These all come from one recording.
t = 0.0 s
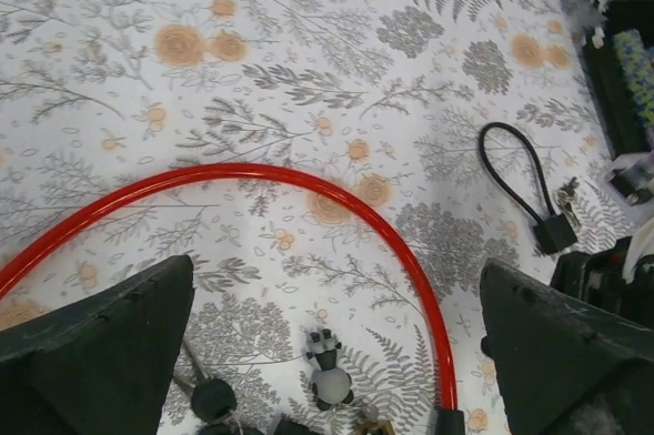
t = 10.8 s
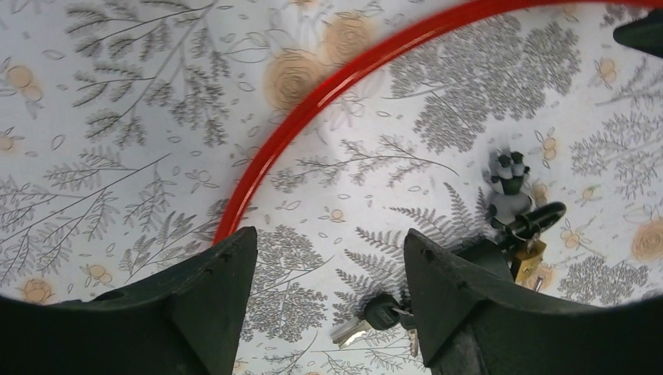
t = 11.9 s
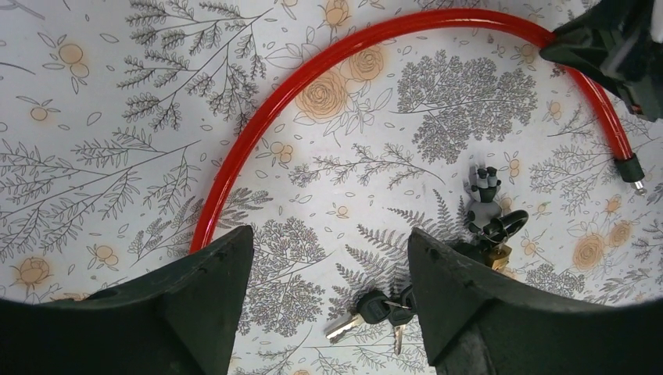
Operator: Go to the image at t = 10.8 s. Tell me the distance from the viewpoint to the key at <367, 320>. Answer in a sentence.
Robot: I'd say 10.5 in.
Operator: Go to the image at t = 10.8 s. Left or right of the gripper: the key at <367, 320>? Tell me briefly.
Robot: Right.
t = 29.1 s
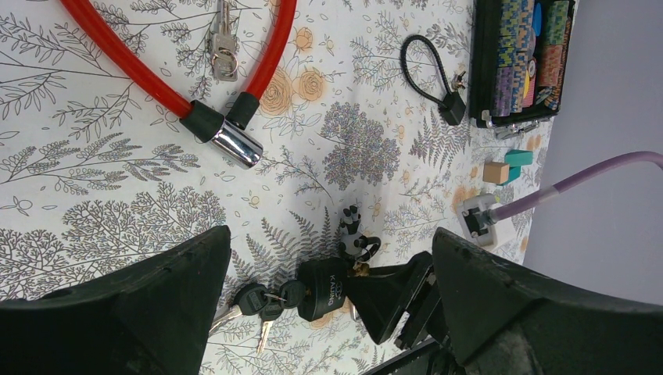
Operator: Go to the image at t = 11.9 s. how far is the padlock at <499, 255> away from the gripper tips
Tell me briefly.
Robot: Something like 8.4 in.
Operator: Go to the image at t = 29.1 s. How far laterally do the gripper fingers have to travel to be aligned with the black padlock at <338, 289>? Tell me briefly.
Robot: 0.3 in right or so.
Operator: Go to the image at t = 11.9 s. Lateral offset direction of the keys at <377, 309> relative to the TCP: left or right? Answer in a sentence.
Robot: I'd say right.
